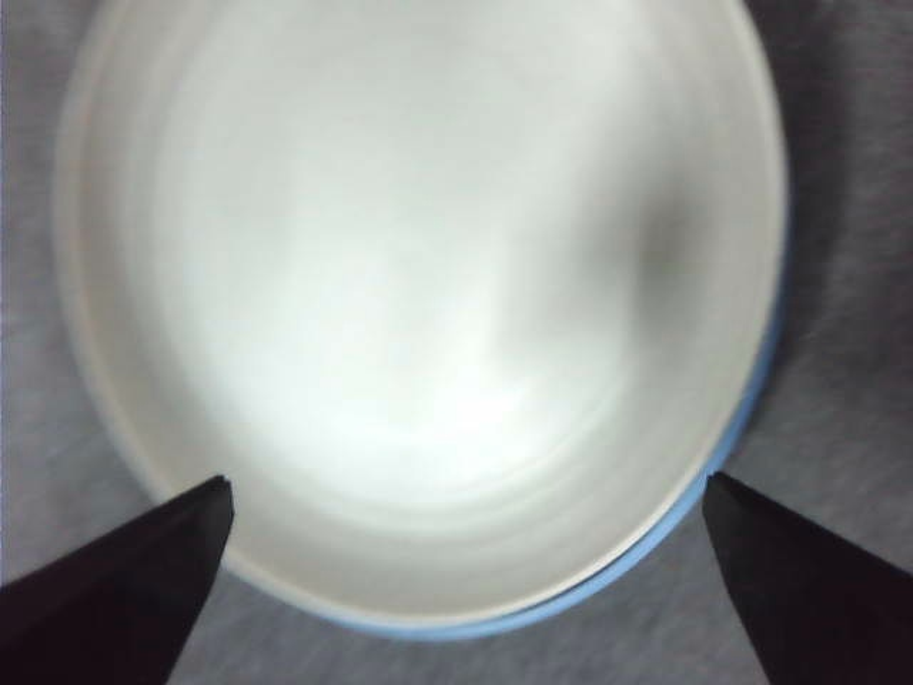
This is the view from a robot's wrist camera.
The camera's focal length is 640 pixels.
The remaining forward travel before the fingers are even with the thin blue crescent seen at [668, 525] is 2.0 cm.
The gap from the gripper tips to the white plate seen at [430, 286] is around 8.8 cm.
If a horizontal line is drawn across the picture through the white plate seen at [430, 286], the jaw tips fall below it.
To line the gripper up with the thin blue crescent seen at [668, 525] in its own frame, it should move 4.6 cm right and 2.3 cm down.
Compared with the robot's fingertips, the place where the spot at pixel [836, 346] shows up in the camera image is higher.
